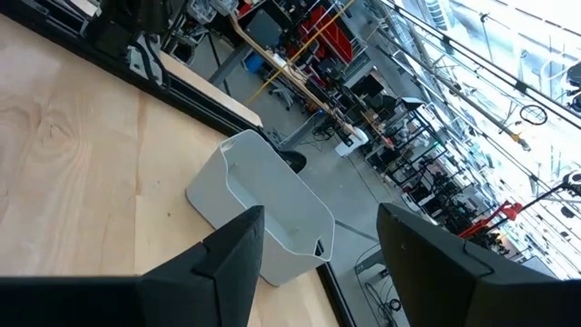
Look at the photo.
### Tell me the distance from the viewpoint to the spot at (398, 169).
449 centimetres

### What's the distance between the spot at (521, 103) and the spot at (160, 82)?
468 centimetres

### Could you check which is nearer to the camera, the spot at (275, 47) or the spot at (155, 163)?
the spot at (155, 163)

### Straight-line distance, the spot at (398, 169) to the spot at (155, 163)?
450 centimetres

